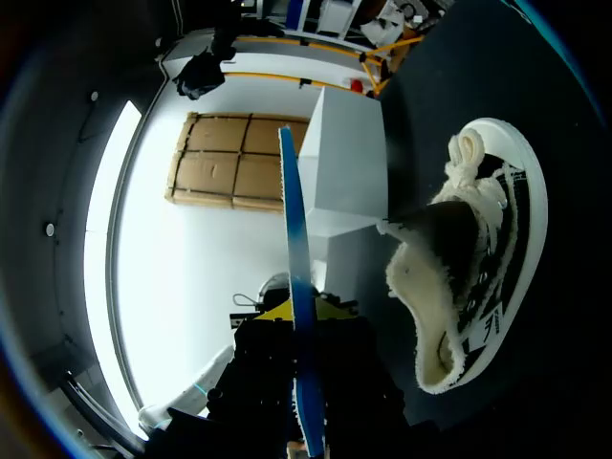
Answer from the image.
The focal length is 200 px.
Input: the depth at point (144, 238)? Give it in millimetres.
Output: Point (144, 238) sits 1313 mm from the camera.
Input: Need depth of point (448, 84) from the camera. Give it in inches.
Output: From the lens, point (448, 84) is about 7.1 in away.
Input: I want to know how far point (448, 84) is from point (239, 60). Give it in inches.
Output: Straight-line distance, point (448, 84) to point (239, 60): 83.0 in.
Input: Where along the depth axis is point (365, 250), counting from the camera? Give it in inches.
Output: From the viewpoint of this photo, point (365, 250) is 16.9 in away.
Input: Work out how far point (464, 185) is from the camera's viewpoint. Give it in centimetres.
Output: Point (464, 185) sits 10.7 cm from the camera.
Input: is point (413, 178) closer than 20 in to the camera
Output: Yes
